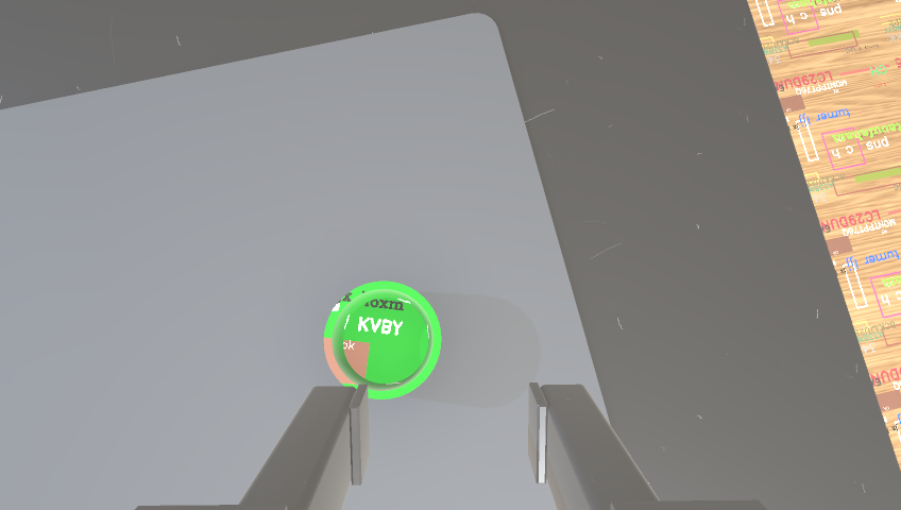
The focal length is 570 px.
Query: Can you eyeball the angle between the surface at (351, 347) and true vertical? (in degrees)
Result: 90
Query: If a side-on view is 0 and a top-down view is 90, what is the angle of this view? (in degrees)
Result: 80
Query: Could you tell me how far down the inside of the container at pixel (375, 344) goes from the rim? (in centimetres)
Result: 1.9
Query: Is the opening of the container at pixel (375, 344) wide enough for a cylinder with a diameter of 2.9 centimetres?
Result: yes
